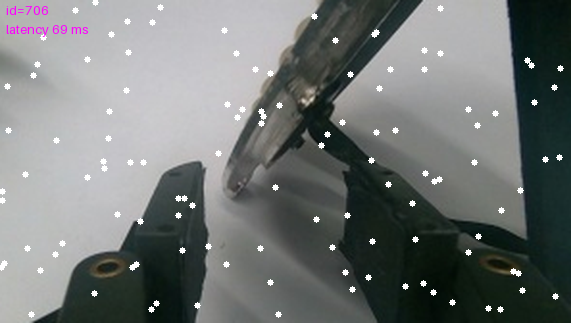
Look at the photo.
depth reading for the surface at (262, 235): 160 millimetres
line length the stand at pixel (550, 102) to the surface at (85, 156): 169 millimetres
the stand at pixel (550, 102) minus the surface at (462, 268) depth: 36 millimetres
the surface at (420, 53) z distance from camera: 243 millimetres
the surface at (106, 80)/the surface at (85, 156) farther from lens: the surface at (106, 80)
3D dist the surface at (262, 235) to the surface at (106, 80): 124 millimetres
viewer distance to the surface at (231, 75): 222 millimetres
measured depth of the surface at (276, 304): 143 millimetres
